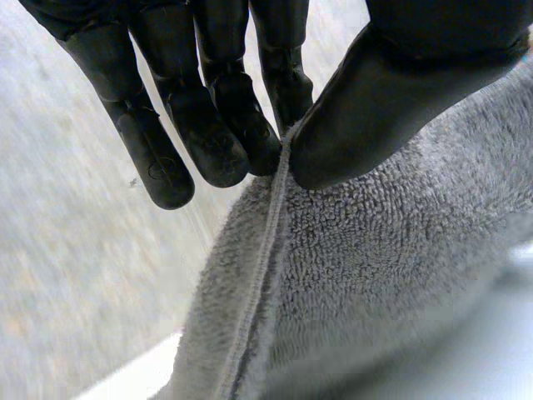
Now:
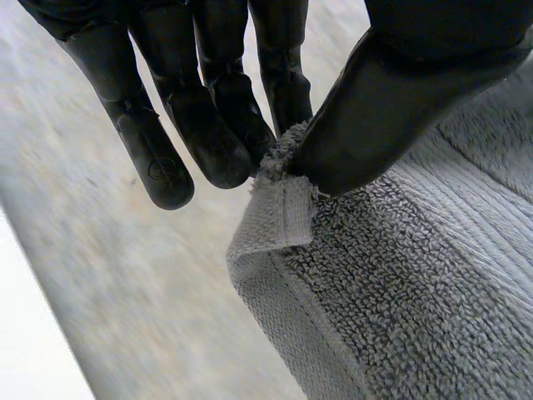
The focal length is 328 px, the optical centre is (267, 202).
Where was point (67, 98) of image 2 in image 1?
out of view
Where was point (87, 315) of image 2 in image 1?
out of view
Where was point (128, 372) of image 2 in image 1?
out of view
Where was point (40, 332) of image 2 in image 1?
out of view
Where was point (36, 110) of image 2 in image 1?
out of view
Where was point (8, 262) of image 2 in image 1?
out of view
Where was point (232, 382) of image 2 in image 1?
out of view
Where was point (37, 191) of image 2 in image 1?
out of view
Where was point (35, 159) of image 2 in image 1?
out of view
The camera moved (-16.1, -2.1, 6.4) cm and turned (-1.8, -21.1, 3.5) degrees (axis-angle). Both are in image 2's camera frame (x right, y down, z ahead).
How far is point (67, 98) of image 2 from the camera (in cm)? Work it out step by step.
In image 1: out of view, so can't triangulate
Depth ≈ 50.0 cm
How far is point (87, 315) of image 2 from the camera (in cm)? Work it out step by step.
In image 1: out of view, so can't triangulate
Depth ≈ 47.8 cm
